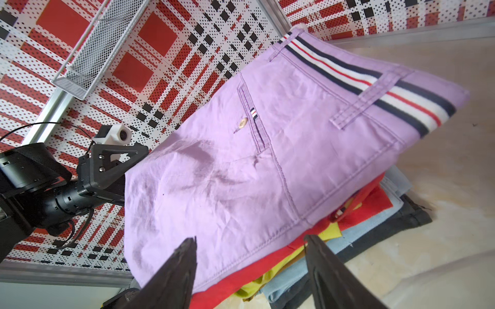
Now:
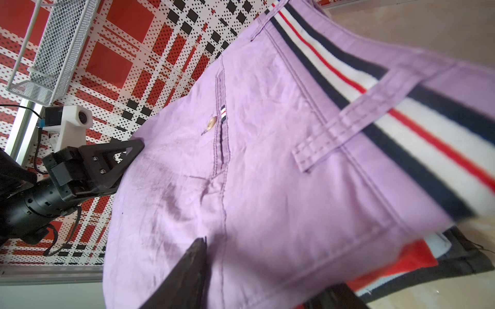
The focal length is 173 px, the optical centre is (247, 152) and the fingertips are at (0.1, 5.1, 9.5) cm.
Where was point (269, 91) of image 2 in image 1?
[294, 92]
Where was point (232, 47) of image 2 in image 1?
[251, 66]
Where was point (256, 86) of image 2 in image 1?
[282, 90]
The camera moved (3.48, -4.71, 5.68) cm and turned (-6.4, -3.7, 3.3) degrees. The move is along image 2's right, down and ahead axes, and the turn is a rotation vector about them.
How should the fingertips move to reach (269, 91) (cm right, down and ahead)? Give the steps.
Same point in image 1: (294, 92)
Lens distortion: small, but non-square pixels can throw off triangulation
Estimated depth: about 11.6 cm
Right of the camera: about 1.5 cm
Down from the camera: about -3.8 cm
Offset = (right, down, depth) - fingertips = (1.5, -3.8, 11.6) - (0.1, 5.1, 9.5) = (1.4, -8.9, 2.1) cm
If I closed now, would that point be between the fingertips? no
